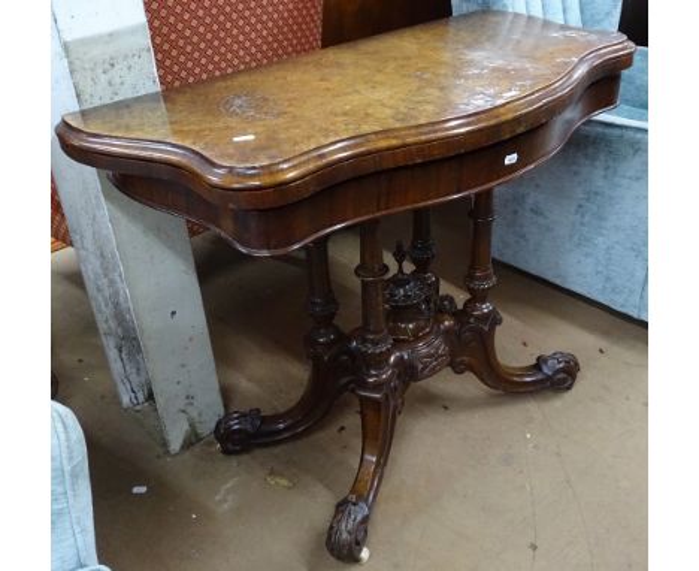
**Question:** With the gripper opened to 0.043 m, will the claw foot at <348, 531> fit between the fingers?
**Answer:** No.

**Question:** How far do you reckon the carved cabriole leg at <371, 404> is from the table apron at <375, 187>? Round it.
**Answer:** About 0.5 m, straight-line.

